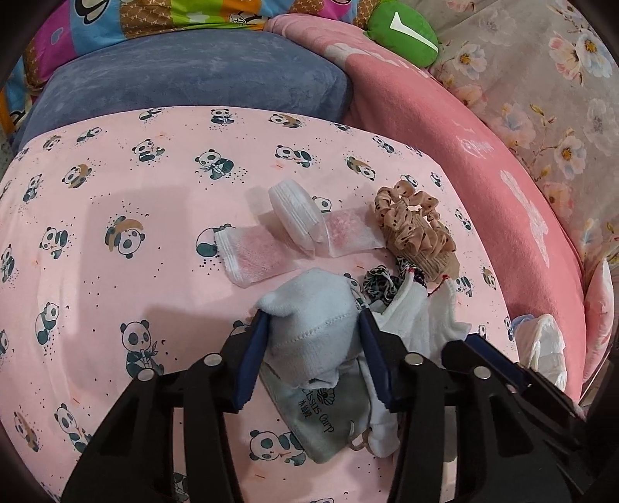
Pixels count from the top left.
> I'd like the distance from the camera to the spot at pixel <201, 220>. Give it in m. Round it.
0.15 m.
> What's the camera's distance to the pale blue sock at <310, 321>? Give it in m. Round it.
0.10 m.
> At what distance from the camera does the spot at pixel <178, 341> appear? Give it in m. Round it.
0.11 m.
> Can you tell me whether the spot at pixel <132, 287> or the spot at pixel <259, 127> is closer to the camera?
The spot at pixel <132, 287>.
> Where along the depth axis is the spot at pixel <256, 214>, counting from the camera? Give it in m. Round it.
0.17 m.
